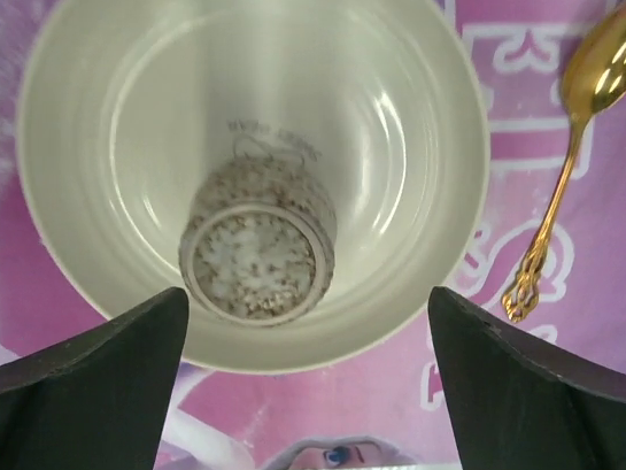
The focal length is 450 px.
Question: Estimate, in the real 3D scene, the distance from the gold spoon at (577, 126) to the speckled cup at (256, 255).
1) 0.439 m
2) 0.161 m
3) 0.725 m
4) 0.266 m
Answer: 2)

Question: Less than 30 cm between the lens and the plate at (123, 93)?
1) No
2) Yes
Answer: 2)

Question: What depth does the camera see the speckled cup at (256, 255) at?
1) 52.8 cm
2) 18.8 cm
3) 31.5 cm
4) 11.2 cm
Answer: 2)

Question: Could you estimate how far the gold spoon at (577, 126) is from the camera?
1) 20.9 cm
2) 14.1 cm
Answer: 1)

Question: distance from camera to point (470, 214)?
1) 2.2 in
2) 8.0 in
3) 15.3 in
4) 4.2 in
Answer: 2)

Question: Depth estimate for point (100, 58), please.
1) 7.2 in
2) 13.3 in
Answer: 1)

